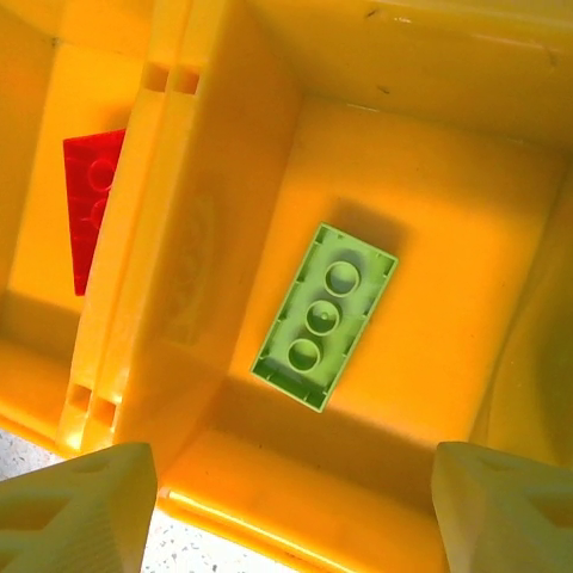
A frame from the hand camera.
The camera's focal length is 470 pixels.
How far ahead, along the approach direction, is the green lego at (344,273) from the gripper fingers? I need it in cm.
Looks like 9.0 cm.
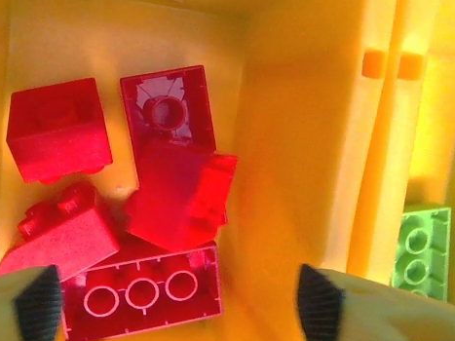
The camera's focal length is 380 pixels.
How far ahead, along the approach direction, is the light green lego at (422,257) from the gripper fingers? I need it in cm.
Looks like 7.6 cm.
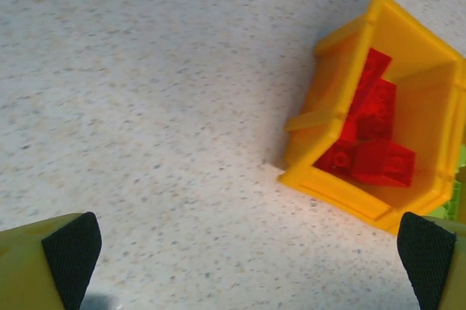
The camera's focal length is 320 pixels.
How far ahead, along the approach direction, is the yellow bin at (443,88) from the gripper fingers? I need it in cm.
Looks like 22.0 cm.
